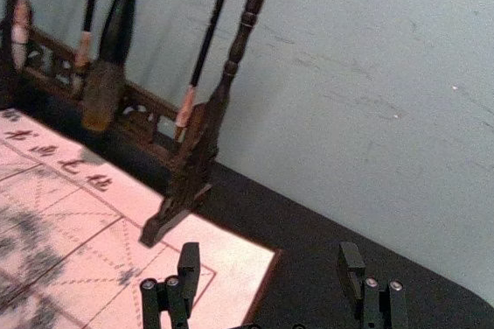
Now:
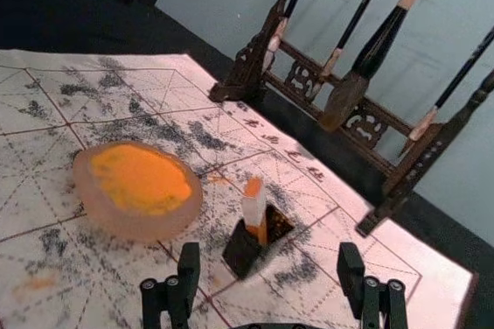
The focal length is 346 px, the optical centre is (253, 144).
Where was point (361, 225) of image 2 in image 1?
[144, 232]
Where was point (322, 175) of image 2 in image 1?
[109, 181]
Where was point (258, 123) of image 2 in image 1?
[29, 134]
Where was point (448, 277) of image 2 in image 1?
[246, 266]
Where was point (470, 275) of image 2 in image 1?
[272, 255]
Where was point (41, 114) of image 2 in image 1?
out of view
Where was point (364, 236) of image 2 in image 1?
[149, 245]
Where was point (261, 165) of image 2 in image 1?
[12, 191]
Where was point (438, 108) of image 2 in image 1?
[194, 86]
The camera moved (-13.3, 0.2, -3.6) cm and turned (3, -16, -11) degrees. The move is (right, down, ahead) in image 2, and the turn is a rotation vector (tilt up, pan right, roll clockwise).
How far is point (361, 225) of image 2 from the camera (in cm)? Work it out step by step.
Match in image 1: (144, 232)
Lens distortion: small
With the camera's turn undone = (144, 232) rotated by (-3, 16, 11) degrees = (227, 234)
Parallax in x = 227 − 361 = -134 px
Pixels from centre = 227 − 253 = -26 px
Depth = (focal length × move right − pixels from centre × move ahead) / parallax = (346 × (-13.3) − (-26) × (-3.6)) / (-134) = (-4601.8 − 93.6) / (-134) = -4695.4 / (-134) = 35.0 cm
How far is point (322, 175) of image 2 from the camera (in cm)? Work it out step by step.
Match in image 1: (109, 181)
Lens distortion: small
With the camera's turn undone = (109, 181) rotated by (-3, 16, 11) degrees = (206, 179)
Parallax in x = 206 − 322 = -116 px
Pixels from centre = 206 − 253 = -47 px
Depth = (focal length × move right − pixels from centre × move ahead) / parallax = (346 × (-13.3) − (-47) × (-3.6)) / (-116) = (-4601.8 − 169.2) / (-116) = -4771 / (-116) = 41.1 cm
